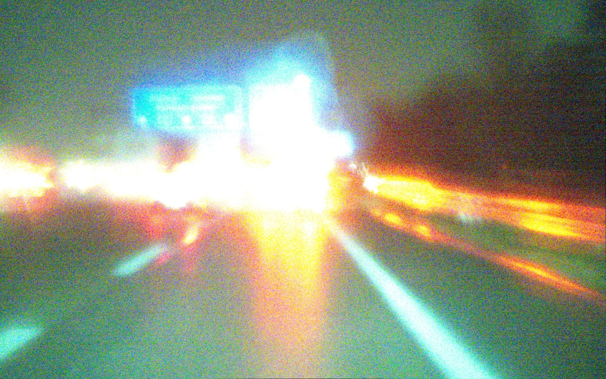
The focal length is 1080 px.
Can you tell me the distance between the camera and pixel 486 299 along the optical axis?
13.0 m

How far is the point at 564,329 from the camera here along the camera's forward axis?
1070cm

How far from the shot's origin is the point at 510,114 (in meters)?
37.5

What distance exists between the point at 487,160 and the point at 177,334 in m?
28.3

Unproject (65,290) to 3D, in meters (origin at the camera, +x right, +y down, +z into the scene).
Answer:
(-2.97, 1.31, 13.65)

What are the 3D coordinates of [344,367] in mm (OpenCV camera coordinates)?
(335, 1399, 8385)

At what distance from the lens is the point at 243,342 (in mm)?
9676

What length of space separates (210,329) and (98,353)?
1.73 m

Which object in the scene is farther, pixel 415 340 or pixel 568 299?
pixel 568 299

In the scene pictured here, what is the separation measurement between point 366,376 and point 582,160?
31.5 meters

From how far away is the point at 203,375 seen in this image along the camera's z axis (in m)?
8.00

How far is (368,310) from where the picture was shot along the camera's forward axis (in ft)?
38.5

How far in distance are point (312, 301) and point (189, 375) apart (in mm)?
4428

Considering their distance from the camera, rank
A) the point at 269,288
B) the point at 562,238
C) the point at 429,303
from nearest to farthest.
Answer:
the point at 429,303 → the point at 269,288 → the point at 562,238

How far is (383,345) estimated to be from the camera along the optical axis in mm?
9408

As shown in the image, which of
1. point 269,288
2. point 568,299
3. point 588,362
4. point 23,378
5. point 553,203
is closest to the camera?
point 23,378

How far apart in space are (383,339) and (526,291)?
417 centimetres

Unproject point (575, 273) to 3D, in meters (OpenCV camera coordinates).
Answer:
(4.14, 1.32, 16.28)

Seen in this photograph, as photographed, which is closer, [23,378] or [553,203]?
[23,378]

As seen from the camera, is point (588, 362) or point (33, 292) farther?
point (33, 292)

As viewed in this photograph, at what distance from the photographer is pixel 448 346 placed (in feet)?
31.1

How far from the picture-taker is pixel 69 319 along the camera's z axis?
10.9m

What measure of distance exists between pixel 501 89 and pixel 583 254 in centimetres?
1970
